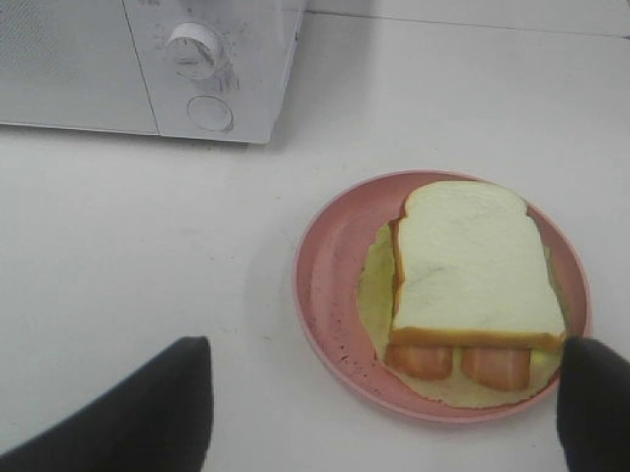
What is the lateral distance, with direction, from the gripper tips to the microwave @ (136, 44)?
7.0 in left.

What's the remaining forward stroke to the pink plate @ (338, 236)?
13.0 in.

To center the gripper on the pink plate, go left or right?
Left.

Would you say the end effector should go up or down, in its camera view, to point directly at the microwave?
Up.

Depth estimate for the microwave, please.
17.7 in.

